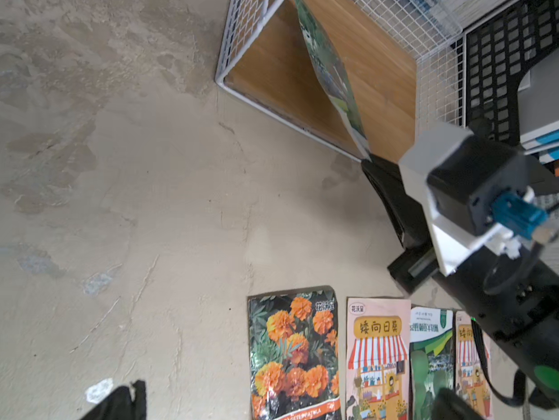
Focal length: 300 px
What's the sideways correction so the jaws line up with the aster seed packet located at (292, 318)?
6 mm right
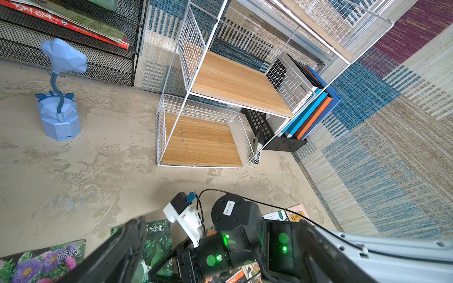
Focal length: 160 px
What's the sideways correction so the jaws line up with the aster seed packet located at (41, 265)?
275 mm left
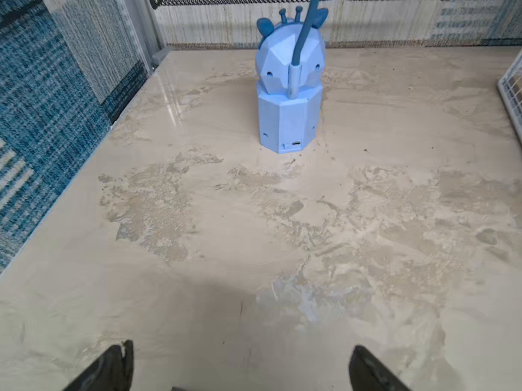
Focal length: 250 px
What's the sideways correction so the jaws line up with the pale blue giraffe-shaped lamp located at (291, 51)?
43 mm right
